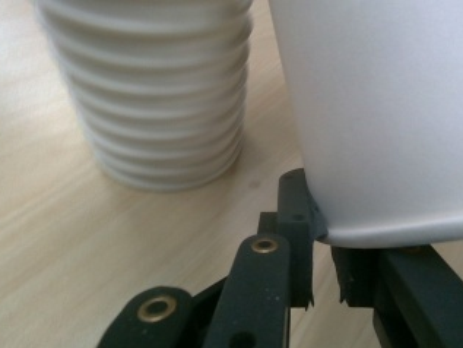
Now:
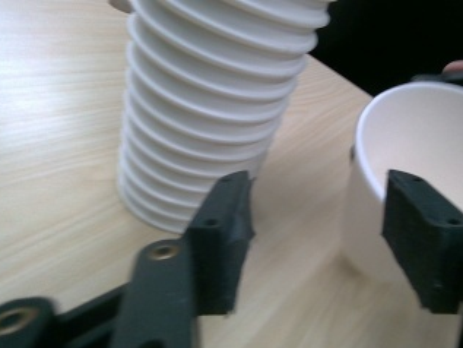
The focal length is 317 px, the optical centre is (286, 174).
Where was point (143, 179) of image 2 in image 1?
[103, 135]
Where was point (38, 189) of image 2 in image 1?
[2, 169]
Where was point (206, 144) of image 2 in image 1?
[152, 74]
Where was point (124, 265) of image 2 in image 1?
[108, 234]
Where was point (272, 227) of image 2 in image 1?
[275, 165]
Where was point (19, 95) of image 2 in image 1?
out of view
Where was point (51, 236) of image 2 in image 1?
[22, 216]
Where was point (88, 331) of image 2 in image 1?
on the gripper
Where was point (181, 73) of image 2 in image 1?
out of view
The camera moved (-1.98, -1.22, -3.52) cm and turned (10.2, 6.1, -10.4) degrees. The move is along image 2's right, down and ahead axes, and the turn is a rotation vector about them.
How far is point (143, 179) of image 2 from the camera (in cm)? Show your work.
In image 1: (103, 135)
Lens distortion: small
Without the rotation = (103, 135) rotated by (-10.2, -6.1, 10.4) degrees = (64, 153)
Shift in x = 64 - 143 = -79 px
Pixels from centre = 64 - 286 = -222 px
Depth = (focal length · move right - pixels from centre · move ahead) / shift = (317 · (-1.98) - (-222) · (-3.52)) / (-79) = (-627.66 - 781.44) / (-79) = -1409.1 / (-79) = 17.8 cm
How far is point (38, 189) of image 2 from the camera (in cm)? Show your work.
In image 1: (2, 169)
Lens distortion: small
Without the rotation = (2, 169) rotated by (-10.2, -6.1, 10.4) degrees = (-64, 168)
Shift in x = -64 - 38 = -102 px
Pixels from centre = -64 - 286 = -350 px
Depth = (focal length · move right - pixels from centre · move ahead) / shift = (317 · (-1.98) - (-350) · (-3.52)) / (-102) = (-627.66 - 1232) / (-102) = -1859.66 / (-102) = 18.2 cm
